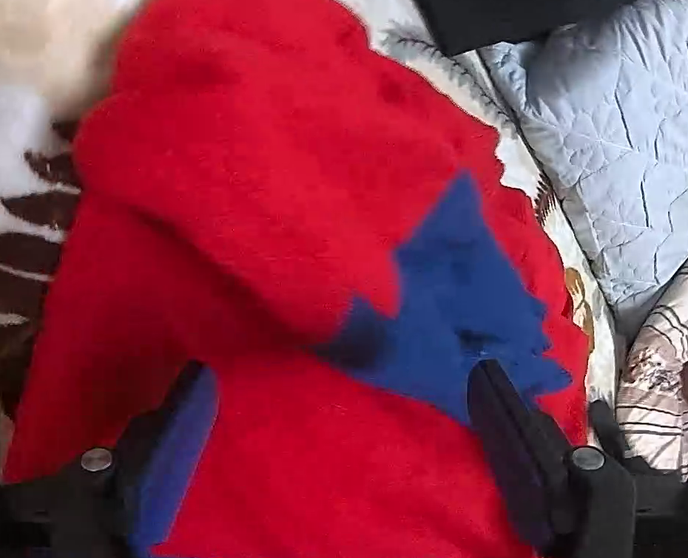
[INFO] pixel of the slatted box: not in frame
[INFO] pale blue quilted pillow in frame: yes
